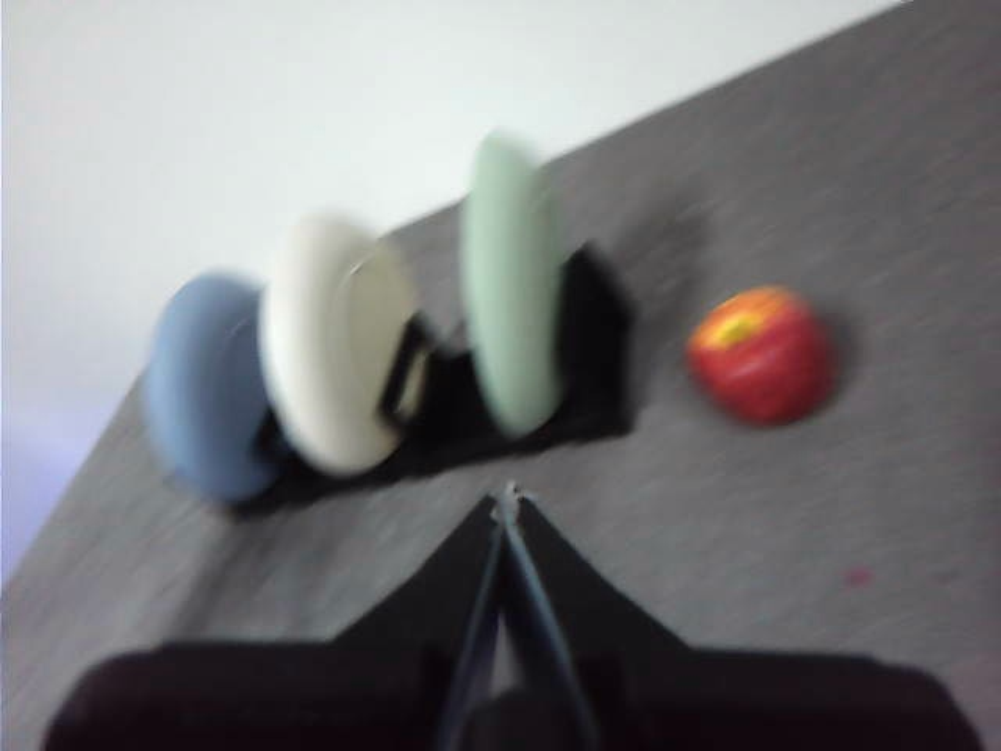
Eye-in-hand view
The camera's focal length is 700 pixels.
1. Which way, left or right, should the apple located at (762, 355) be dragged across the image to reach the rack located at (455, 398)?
left
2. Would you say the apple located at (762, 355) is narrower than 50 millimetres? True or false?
false
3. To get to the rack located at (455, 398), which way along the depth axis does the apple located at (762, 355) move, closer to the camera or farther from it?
farther
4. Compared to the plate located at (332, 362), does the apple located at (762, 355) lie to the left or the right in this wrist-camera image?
right
